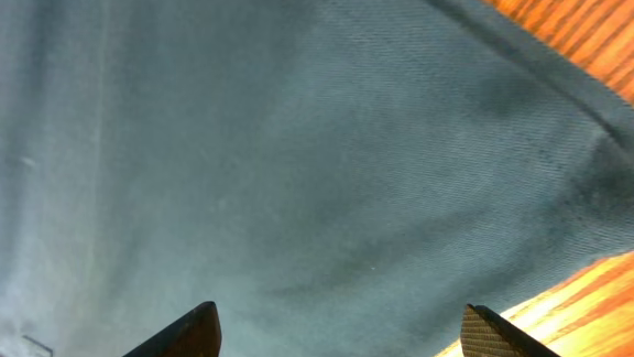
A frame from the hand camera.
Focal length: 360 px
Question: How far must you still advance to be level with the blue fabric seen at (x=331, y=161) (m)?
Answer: 0.076m.

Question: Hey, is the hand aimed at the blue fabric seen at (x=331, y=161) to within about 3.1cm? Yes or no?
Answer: Yes.

